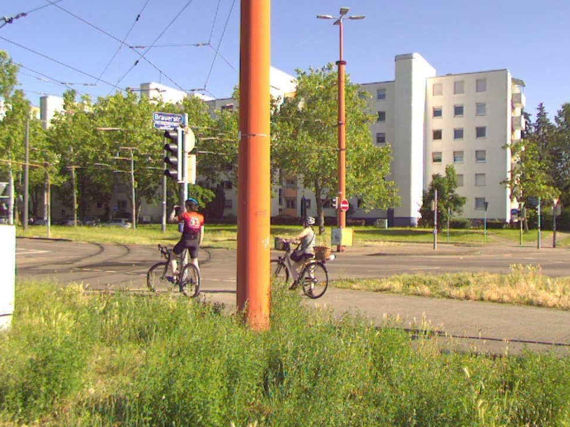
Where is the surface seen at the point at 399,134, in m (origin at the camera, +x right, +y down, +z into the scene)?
(13.91, -9.31, 71.00)

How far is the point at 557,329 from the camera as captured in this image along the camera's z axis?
808 cm

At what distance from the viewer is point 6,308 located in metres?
8.93

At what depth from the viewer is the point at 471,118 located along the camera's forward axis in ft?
233

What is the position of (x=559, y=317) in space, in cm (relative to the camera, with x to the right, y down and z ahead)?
(421, 154, 894)

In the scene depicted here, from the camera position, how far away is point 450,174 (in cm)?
6116

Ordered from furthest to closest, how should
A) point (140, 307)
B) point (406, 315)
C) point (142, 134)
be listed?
point (142, 134) > point (406, 315) > point (140, 307)

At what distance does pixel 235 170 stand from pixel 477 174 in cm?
6764

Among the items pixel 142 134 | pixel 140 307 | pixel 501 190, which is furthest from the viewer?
pixel 501 190

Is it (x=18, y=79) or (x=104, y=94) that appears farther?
(x=104, y=94)

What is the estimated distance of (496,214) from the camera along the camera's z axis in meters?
69.6

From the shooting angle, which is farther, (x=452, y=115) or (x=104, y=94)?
(x=452, y=115)

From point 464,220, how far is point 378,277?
55.7 metres

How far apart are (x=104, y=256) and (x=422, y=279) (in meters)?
15.4

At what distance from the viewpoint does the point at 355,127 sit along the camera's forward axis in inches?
2310

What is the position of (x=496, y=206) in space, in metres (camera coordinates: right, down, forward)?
(25.33, -0.78, 69.59)

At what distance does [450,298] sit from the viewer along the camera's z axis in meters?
11.2

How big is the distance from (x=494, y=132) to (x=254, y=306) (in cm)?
6816

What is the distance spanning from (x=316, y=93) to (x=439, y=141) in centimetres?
2279

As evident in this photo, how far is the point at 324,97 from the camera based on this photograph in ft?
194

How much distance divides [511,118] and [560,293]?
66.4m

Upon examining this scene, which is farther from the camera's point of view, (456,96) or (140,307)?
(456,96)

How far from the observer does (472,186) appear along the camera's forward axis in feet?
233
